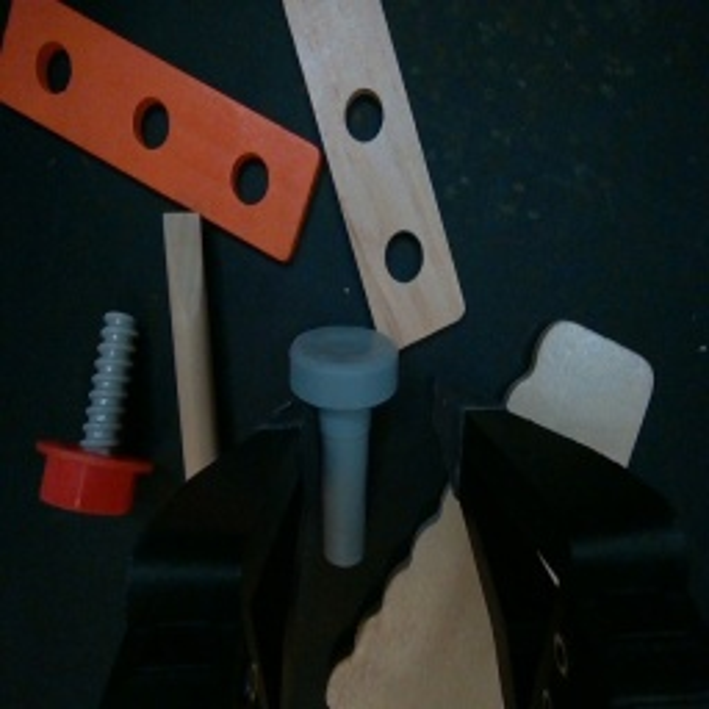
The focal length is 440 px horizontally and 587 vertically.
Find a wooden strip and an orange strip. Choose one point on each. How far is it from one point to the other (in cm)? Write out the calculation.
Wooden strip: pixel (344, 54), depth ≈ 14.2 cm
Orange strip: pixel (103, 101), depth ≈ 14.8 cm
Difference across the image ≈ 8.3 cm
Depth difference = 14.8 - 14.2 = 0.6 cm
Distance = sqrt(difference across the image^2 + depth difference^2) = sqrt(8.3^2 + 0.6^2) = 8.3 cm
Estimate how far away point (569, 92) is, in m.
0.141
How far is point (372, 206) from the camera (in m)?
0.144
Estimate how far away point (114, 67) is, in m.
0.146
